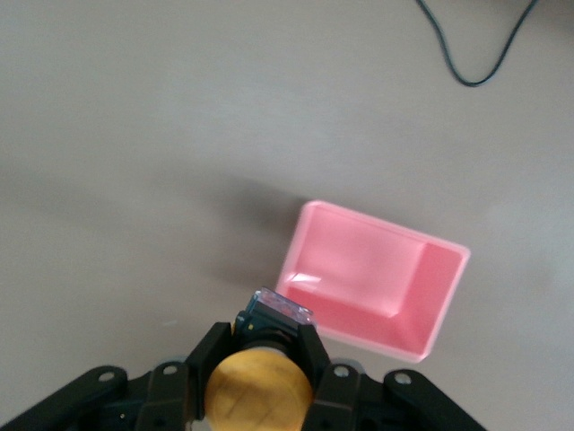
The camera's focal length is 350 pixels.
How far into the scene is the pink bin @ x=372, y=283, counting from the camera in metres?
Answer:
Roughly 0.369 m from the viewpoint.
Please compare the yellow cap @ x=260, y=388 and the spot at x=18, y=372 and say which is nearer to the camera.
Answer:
That's the yellow cap @ x=260, y=388.
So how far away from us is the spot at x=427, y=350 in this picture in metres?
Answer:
Looks like 0.313 m.
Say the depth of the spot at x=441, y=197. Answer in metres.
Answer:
It's roughly 0.354 m from the lens.
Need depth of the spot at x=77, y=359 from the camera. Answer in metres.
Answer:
Somewhere near 0.383 m.
